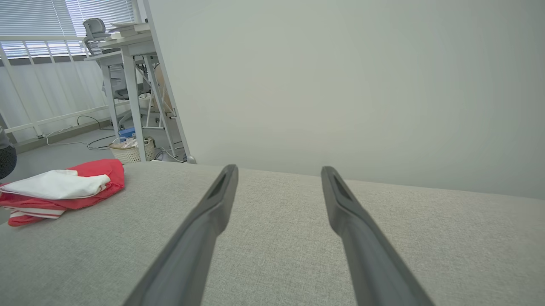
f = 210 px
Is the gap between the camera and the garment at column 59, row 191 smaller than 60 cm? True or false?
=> True.
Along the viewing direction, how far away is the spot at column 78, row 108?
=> Roughly 261.5 cm.
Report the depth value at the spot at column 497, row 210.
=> It's about 31.1 cm away.
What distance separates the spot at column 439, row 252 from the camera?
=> That's 24.9 cm.
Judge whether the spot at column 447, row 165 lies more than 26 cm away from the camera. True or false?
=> True.
